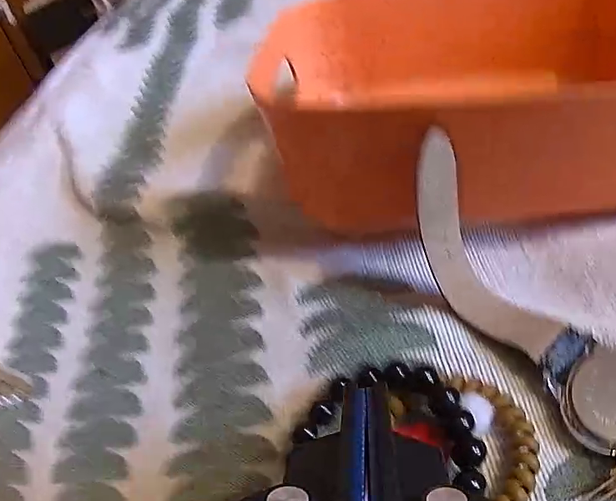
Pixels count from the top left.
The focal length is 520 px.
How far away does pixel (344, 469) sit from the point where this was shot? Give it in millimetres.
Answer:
87 millimetres
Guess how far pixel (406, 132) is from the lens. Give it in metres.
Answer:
0.164 metres
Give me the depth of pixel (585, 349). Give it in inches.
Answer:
5.9 inches
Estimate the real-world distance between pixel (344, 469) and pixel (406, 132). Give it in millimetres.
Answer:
113 millimetres
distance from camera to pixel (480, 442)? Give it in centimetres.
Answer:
13.2 centimetres
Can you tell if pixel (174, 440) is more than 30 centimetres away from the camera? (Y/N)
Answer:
N
